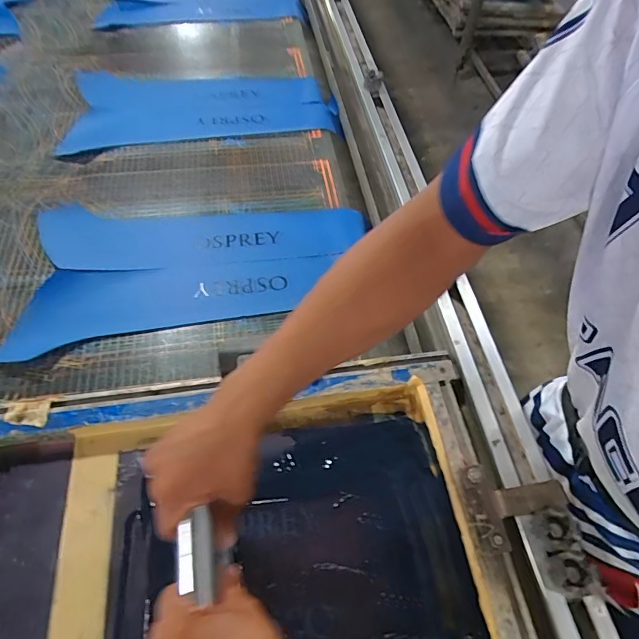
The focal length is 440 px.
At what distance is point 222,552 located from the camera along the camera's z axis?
378mm

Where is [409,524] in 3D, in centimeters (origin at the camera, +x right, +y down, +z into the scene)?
(8.9, 20.3, 44.1)

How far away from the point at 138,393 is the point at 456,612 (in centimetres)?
38.0

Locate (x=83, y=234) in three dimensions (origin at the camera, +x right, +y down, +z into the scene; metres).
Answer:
(-0.330, -0.119, 0.622)

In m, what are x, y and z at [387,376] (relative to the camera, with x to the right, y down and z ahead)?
(0.076, 0.064, 0.501)

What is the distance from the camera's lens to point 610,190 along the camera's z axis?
25.6cm

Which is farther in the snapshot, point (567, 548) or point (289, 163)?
point (289, 163)

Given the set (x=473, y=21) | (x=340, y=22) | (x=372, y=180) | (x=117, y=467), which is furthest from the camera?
(x=473, y=21)

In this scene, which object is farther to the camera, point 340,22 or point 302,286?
point 340,22

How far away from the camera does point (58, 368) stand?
0.52m

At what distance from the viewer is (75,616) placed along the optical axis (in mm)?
387

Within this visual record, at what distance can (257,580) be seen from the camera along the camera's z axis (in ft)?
1.33

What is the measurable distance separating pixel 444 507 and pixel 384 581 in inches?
3.64

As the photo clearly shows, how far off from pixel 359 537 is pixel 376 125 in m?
0.63

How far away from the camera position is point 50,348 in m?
0.52

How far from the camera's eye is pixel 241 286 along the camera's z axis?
23.39 inches

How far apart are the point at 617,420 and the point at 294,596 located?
1.005 feet

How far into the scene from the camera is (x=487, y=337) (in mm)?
518

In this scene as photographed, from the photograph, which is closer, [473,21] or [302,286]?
[302,286]

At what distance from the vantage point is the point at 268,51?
0.92 metres

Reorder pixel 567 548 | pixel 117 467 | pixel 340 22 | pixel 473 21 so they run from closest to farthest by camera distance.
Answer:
pixel 567 548
pixel 117 467
pixel 340 22
pixel 473 21

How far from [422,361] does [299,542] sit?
0.767 feet

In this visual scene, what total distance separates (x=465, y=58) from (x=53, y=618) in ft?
7.12
